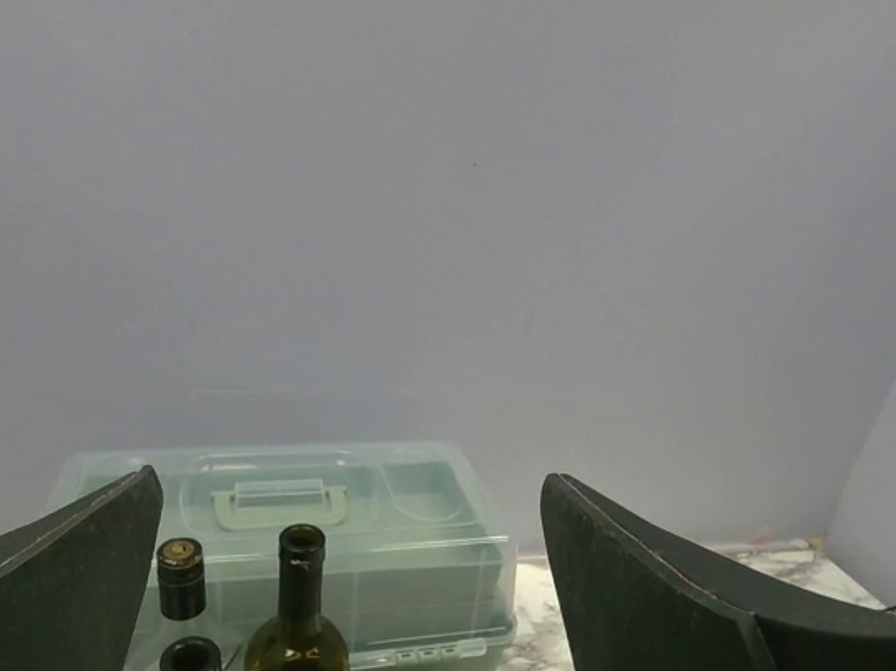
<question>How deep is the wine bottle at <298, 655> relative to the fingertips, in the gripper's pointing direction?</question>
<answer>0.069 m</answer>
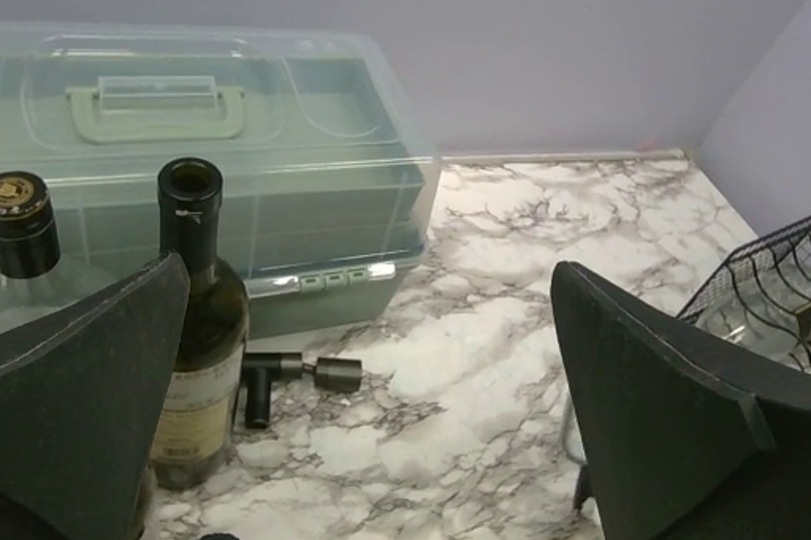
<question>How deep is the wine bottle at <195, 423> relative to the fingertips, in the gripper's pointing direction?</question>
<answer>0.059 m</answer>
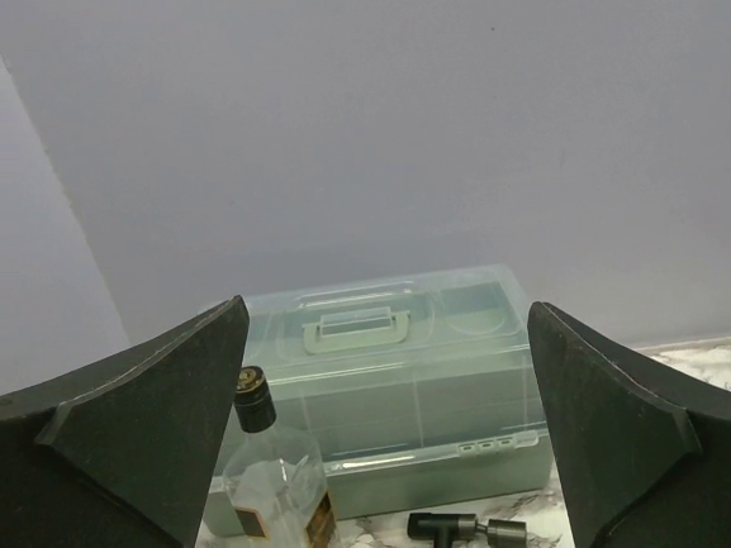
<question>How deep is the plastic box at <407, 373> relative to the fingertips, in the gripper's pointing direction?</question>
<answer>0.138 m</answer>
